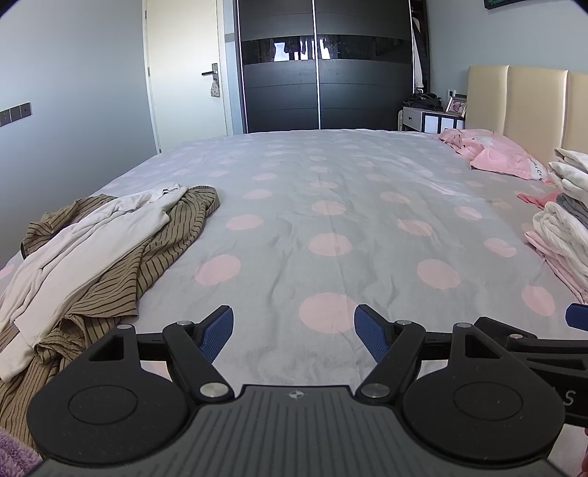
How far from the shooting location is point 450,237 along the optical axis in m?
0.453

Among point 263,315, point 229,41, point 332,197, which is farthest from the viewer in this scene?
point 229,41

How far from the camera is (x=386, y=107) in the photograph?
2227mm

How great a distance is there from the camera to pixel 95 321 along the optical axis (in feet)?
0.914

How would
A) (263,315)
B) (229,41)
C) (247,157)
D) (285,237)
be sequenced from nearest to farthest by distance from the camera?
(263,315), (285,237), (247,157), (229,41)

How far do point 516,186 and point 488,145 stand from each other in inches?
15.03

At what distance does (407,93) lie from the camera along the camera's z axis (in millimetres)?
2133

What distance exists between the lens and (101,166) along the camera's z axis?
5.597 ft

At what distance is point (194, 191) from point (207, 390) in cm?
69.8

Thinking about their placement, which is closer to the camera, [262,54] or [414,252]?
[414,252]

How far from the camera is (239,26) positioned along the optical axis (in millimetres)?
1914

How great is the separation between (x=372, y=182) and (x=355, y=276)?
42.0cm

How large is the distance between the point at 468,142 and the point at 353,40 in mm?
1691

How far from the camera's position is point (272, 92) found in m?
2.262

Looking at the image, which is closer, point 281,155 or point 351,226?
point 351,226

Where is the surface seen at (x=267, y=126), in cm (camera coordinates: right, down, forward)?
(-26.6, -113.4, 243.4)

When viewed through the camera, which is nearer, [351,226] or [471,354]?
[471,354]

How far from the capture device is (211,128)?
2421 millimetres

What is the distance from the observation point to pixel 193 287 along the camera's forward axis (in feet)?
1.205

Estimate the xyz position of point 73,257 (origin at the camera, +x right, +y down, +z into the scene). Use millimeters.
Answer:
(-419, 23, 392)

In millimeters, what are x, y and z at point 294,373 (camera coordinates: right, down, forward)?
(-2, 126, 251)

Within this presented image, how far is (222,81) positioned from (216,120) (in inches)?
15.63

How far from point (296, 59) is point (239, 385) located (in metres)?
2.599
